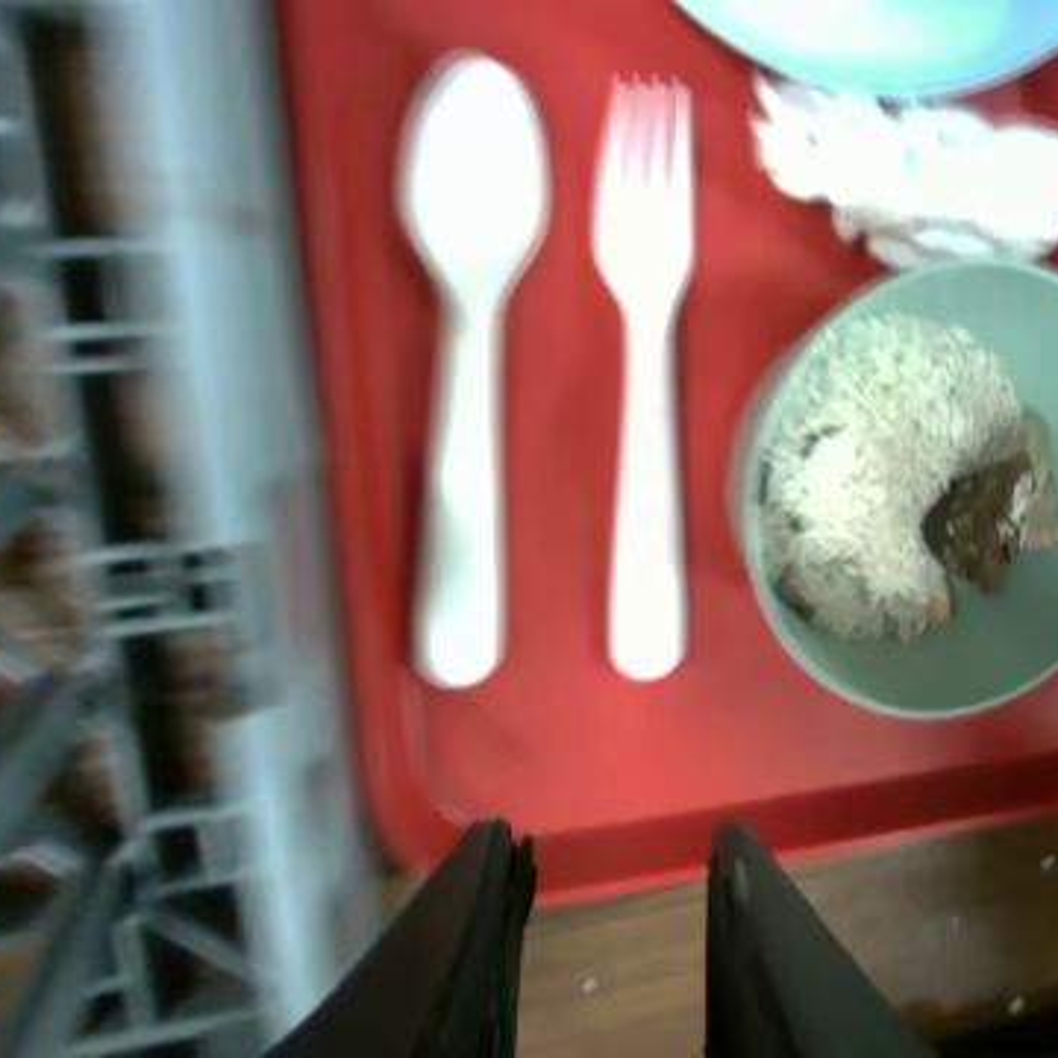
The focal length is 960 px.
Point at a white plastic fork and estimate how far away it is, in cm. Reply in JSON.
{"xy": [648, 166], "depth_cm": 24.7}
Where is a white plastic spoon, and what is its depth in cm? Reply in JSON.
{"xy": [477, 186], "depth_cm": 23.3}
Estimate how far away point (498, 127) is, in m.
0.231
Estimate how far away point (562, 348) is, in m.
0.255
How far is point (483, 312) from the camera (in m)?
0.240
